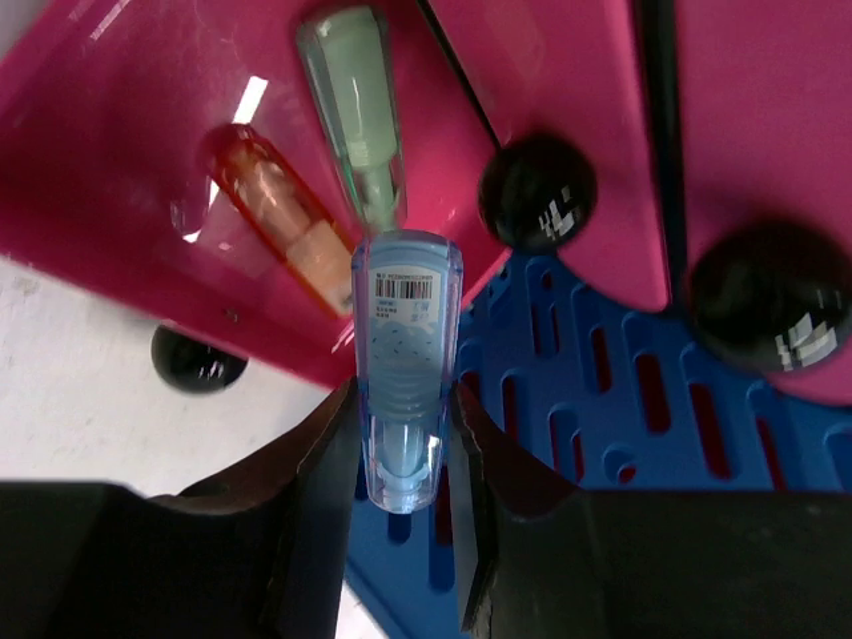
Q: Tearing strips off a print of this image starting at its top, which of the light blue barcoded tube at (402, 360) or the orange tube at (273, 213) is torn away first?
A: The orange tube.
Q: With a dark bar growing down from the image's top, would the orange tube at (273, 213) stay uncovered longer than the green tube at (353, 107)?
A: Yes.
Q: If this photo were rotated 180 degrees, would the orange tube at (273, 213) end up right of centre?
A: Yes.
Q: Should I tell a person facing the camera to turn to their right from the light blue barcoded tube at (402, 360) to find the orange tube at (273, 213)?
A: Yes.
